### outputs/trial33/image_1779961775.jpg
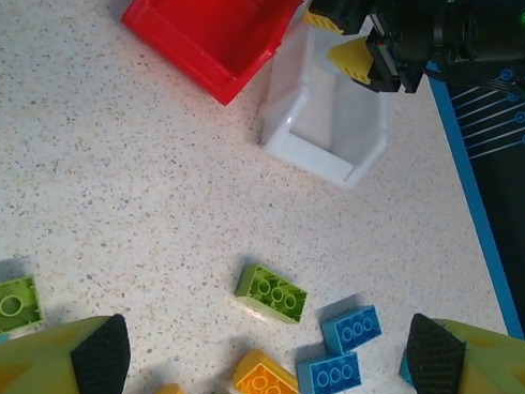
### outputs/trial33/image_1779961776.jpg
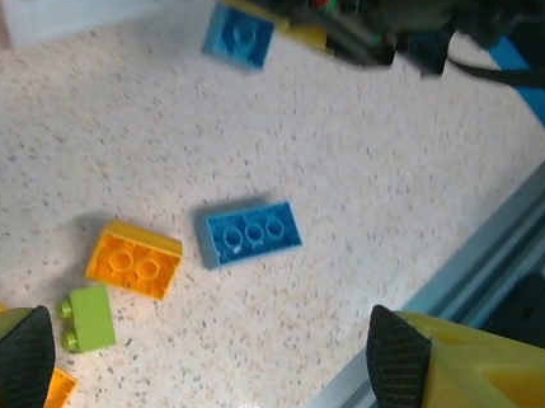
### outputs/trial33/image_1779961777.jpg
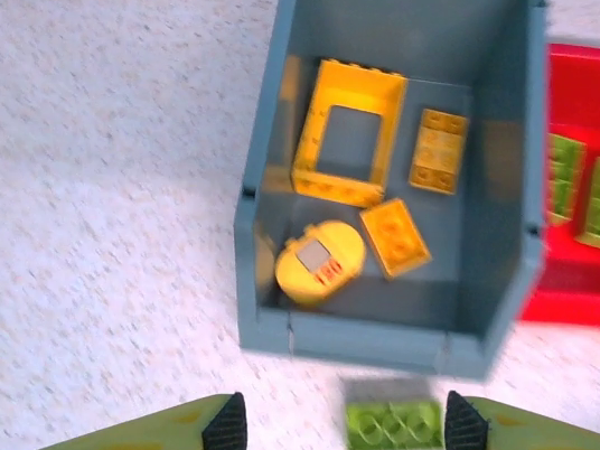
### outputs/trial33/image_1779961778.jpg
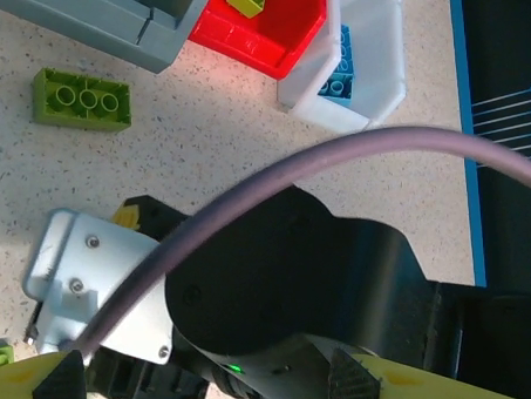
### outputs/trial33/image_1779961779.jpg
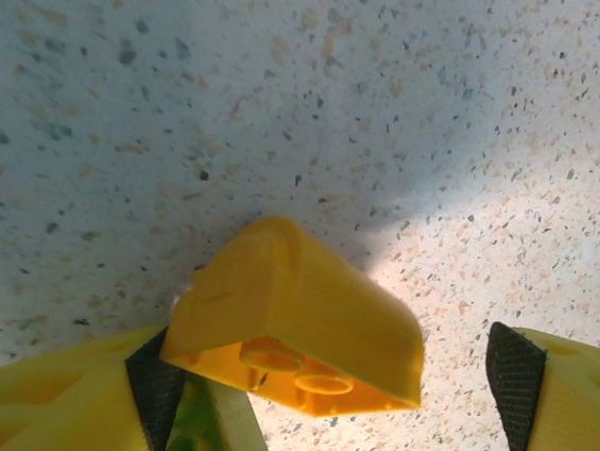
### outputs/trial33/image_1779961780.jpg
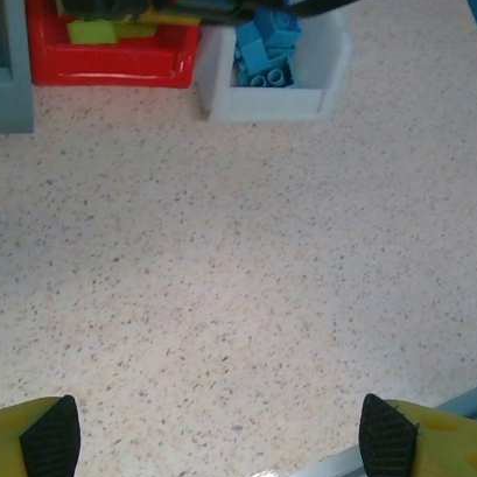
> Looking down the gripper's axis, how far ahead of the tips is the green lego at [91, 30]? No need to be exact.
12 inches
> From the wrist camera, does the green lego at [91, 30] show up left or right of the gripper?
left
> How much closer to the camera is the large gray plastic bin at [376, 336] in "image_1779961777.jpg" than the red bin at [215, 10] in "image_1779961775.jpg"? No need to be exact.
8 inches
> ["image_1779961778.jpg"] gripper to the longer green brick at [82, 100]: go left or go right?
left
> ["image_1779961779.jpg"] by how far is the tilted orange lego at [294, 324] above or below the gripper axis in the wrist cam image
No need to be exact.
up 1 inch
